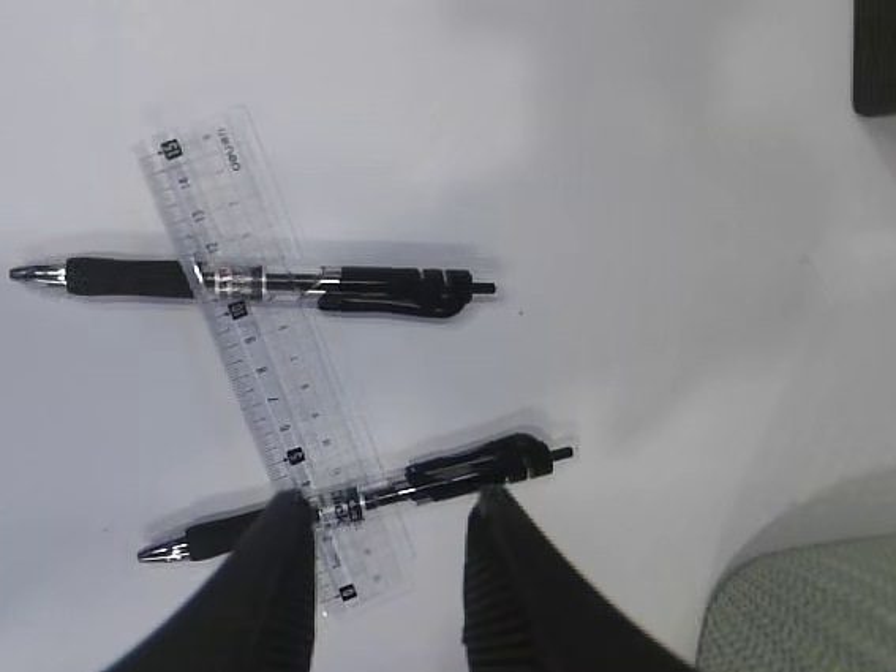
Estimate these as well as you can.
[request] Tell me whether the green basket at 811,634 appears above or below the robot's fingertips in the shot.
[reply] below
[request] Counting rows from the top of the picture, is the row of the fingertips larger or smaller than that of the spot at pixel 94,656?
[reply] smaller
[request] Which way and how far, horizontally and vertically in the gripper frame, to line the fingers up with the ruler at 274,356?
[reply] left 3.4 centimeters, then down 3.1 centimeters
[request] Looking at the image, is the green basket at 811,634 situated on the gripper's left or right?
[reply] right
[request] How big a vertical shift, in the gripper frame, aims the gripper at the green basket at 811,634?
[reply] down 10.3 centimeters
